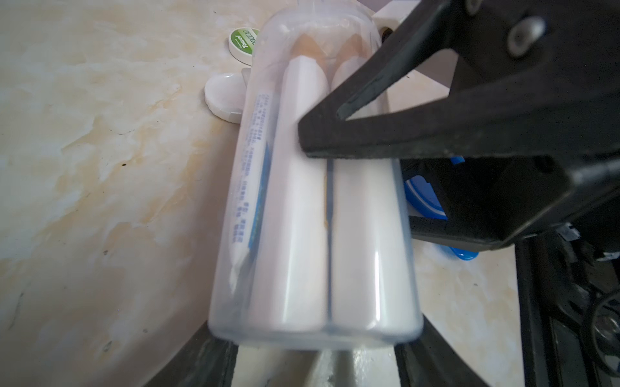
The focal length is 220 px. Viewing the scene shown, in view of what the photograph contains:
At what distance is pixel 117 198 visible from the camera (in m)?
0.11

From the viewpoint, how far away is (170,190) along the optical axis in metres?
0.12

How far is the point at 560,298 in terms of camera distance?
0.16 metres

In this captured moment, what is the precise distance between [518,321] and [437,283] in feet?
0.22

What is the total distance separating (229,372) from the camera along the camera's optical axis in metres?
0.08

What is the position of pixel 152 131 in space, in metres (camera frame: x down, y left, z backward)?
(-0.032, 0.101, -0.136)

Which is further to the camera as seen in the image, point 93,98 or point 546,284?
point 546,284

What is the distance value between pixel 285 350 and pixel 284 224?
0.225 ft

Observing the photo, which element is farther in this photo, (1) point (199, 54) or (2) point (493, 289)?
(1) point (199, 54)

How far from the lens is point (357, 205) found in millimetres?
74

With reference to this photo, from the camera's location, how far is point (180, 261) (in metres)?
0.11

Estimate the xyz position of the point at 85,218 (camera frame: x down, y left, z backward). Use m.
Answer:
(0.015, 0.108, -0.103)

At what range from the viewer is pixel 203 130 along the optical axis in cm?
14.9

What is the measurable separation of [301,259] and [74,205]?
11.8cm

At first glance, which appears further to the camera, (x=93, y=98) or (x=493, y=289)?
(x=493, y=289)

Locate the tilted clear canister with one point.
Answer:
(369,268)

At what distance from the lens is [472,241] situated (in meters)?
0.10
